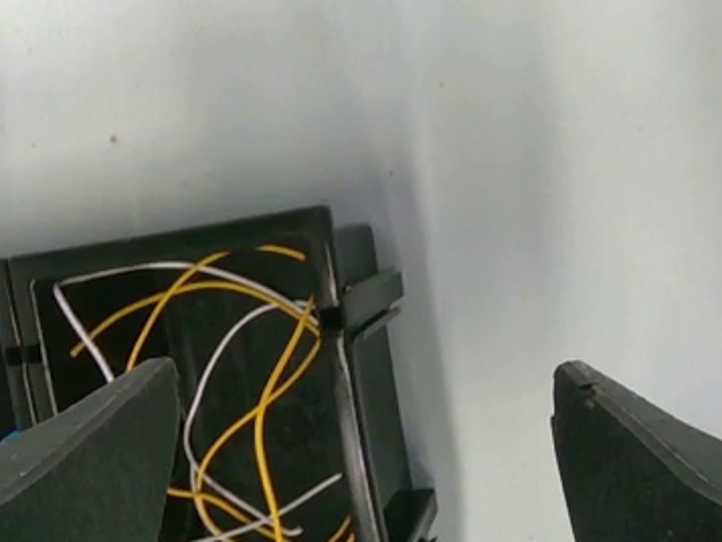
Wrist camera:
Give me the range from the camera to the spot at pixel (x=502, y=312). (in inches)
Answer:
12.1 in
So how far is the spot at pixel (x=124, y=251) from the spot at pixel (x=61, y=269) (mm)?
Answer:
26 mm
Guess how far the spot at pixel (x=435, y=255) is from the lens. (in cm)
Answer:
31.3 cm
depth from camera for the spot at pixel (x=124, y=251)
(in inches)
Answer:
10.3 in
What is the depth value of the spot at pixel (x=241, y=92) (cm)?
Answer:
32.9 cm
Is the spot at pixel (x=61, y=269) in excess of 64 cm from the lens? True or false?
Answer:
false
